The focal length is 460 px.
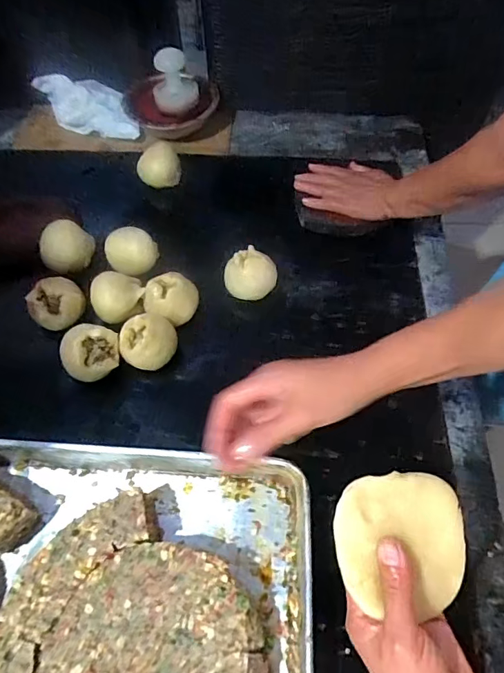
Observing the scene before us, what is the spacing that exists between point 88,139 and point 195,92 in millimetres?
233

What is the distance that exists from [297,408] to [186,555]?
8.37 inches

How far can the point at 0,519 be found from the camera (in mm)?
472

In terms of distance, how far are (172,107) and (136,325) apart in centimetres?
48.5

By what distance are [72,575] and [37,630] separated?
5.0cm

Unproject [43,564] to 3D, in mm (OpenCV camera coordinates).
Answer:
(-204, 223, 446)

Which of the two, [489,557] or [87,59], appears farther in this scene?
[87,59]

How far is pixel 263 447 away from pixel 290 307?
357mm

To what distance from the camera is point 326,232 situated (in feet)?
2.45

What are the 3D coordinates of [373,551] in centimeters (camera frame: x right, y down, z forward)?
(8.4, 15.0, 31.8)

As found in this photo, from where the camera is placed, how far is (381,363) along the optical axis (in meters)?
0.35

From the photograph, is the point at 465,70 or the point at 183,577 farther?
the point at 465,70

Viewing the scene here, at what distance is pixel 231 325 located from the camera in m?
0.66

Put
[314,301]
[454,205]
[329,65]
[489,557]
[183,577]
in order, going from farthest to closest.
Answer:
[329,65], [314,301], [454,205], [489,557], [183,577]

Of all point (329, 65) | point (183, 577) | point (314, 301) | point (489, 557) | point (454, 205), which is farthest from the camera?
point (329, 65)

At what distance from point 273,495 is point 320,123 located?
743mm

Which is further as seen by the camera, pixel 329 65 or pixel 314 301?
pixel 329 65

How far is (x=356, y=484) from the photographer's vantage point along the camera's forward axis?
33.5 cm

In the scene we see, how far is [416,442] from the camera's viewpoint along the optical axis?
1.874ft

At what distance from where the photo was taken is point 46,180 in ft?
2.62

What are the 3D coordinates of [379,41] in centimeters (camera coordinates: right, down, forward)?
(23.8, -55.1, 85.2)

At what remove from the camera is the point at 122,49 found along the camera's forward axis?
36.58 inches

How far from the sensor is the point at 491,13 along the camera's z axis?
80.5 centimetres
